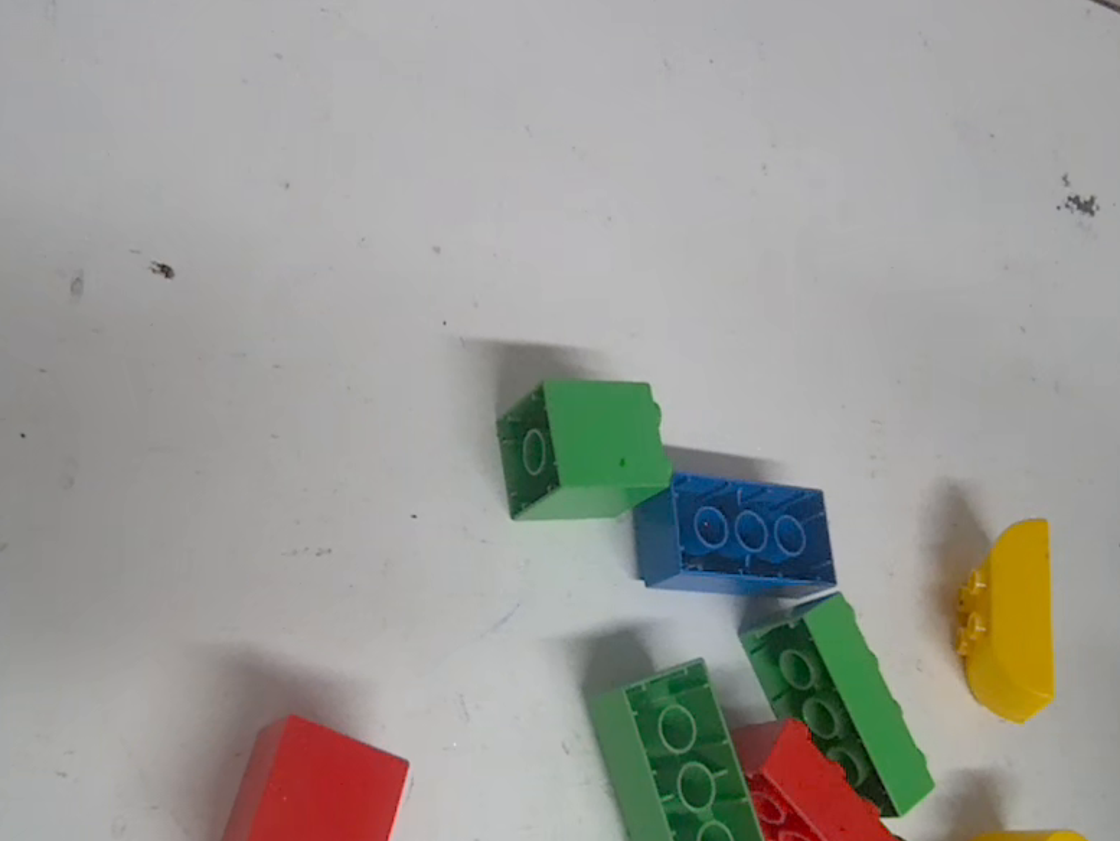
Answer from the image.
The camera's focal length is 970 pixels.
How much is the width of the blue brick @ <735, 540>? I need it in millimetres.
Roughly 36 millimetres.
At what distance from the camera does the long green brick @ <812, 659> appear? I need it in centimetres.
Maybe 30.6 centimetres.
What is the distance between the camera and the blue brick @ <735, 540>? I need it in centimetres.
That's 31.0 centimetres.
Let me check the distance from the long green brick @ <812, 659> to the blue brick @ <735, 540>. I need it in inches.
Just about 1.7 inches.
